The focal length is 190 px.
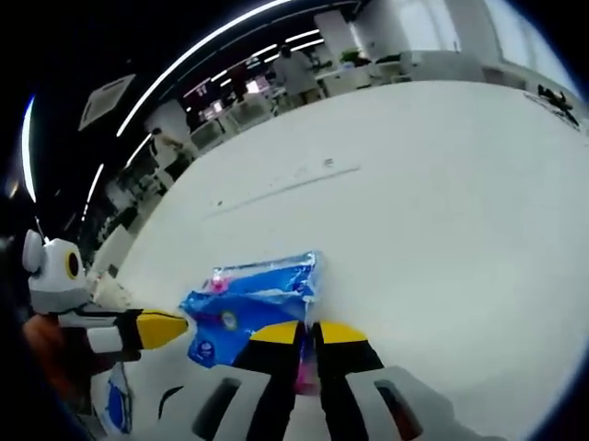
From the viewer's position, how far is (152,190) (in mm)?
3310

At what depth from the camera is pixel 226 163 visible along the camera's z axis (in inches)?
20.50

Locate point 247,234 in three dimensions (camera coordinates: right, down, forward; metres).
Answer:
(-0.071, 0.007, 0.239)

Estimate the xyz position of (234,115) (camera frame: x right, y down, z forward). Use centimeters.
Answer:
(-86.2, -143.2, 203.0)

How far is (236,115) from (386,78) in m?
2.309

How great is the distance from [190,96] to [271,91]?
4.737 feet

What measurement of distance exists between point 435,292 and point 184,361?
24.2 centimetres

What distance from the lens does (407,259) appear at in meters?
0.136

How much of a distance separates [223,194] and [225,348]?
0.310m

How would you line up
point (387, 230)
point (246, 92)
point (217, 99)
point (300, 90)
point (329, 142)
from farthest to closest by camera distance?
point (217, 99) > point (300, 90) > point (246, 92) > point (329, 142) > point (387, 230)

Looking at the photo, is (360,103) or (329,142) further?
(360,103)

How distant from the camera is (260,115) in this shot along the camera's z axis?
207.2 cm

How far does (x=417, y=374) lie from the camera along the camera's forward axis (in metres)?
0.079

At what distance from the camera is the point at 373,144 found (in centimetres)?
27.0

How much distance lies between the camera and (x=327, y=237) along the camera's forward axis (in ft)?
0.607

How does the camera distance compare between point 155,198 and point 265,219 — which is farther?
point 155,198

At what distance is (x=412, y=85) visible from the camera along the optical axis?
482 mm

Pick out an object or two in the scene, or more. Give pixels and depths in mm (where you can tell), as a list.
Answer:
- tissue pack [248,303]: 126 mm
- black cable [166,396]
